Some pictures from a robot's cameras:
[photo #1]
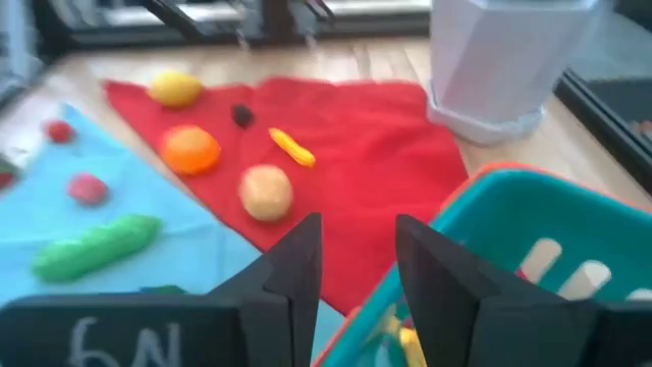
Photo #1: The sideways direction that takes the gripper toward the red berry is left.
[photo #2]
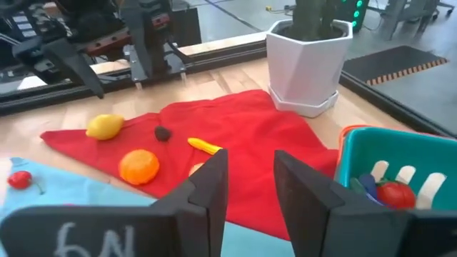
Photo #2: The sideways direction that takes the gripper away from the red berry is right.
